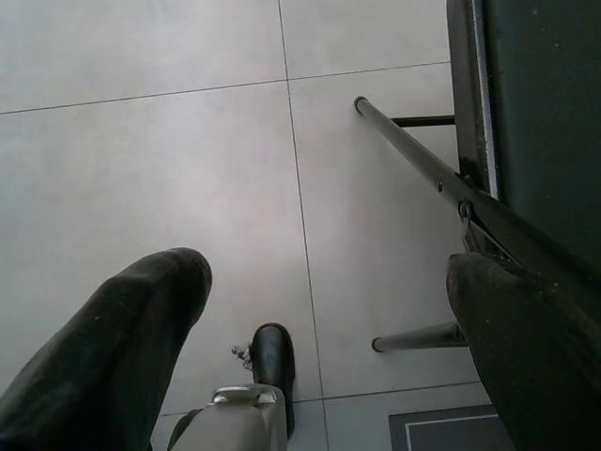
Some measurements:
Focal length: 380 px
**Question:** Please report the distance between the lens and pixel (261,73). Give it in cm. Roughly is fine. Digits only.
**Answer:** 71

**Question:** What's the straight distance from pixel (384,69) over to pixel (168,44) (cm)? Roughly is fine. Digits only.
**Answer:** 41

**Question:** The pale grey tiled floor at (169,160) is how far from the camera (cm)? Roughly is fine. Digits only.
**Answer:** 70

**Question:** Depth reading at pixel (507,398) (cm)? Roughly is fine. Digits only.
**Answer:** 8

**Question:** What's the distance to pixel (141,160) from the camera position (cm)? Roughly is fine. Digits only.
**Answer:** 70

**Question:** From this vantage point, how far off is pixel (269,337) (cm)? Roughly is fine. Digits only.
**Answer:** 66

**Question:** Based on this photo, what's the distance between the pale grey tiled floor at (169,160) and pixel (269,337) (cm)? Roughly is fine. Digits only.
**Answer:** 37

